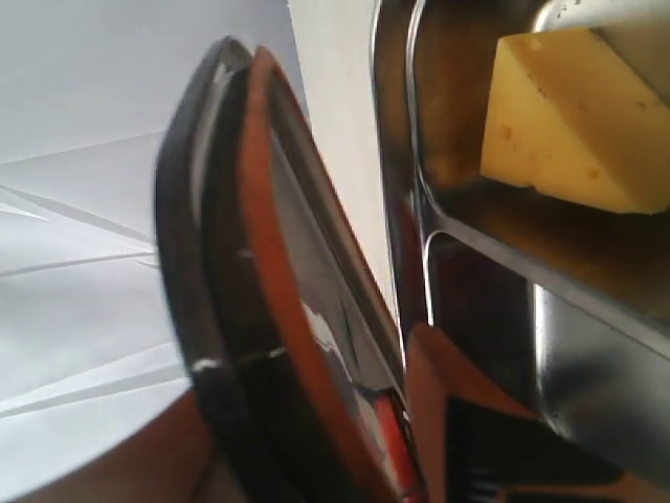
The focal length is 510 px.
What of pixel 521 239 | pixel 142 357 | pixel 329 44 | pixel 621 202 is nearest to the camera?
pixel 621 202

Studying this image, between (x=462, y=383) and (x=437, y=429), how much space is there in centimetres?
1.1

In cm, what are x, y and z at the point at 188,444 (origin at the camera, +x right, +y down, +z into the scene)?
(-2.0, 3.0, 7.2)

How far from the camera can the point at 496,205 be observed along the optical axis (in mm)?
174

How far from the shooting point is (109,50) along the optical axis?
576 millimetres

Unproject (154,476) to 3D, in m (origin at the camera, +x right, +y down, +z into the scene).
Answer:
(-0.022, 0.030, 0.063)

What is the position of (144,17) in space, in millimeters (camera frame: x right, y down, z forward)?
(-210, -235, 580)

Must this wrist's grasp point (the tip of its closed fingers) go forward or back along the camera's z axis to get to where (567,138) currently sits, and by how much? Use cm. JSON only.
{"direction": "forward", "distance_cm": 2.2}

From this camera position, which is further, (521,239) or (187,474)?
(521,239)

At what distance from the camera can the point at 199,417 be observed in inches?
3.04

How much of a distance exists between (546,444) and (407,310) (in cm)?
15.2

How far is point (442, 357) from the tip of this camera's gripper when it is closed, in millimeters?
29

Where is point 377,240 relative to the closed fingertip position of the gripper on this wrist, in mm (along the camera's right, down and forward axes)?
(36, -22, 318)

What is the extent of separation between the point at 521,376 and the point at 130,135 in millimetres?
515

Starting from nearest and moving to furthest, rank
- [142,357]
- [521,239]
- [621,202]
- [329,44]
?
[621,202]
[521,239]
[329,44]
[142,357]

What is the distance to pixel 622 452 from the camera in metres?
0.21

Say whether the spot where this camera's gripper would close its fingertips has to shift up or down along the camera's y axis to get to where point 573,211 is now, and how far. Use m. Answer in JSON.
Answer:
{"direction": "up", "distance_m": 0.037}

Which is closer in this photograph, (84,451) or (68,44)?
(68,44)

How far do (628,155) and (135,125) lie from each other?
22.20 inches

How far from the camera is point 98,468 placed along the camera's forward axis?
0.07m

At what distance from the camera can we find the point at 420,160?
0.20 metres

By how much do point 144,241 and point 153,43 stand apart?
0.23m

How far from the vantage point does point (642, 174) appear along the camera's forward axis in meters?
0.13

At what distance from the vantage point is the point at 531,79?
5.95 inches

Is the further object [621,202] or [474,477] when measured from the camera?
[621,202]

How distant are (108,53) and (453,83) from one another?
0.51m

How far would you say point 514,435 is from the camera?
2.90 inches
